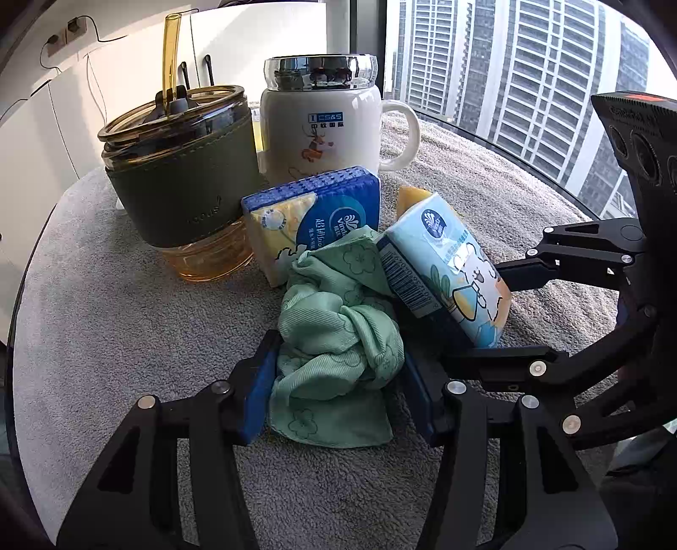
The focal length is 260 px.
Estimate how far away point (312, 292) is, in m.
0.11
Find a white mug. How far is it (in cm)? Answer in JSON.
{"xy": [323, 108], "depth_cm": 12.9}
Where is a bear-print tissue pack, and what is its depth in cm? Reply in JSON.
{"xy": [436, 266], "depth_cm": 10.0}
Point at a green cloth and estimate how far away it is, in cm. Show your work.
Location: (342, 350)
Edges: (278, 328), (402, 342)
Size in the image = √((402 − 278)² + (342 − 328)²) = 125 px
Physical size ≈ 4.8 cm
Depth = focal length × physical size ÷ size in the image = 260 × 4.8 ÷ 125 = 10.0 cm
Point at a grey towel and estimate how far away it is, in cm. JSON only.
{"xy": [127, 325], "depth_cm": 13.2}
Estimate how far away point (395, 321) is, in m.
0.11
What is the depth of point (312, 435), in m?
0.10
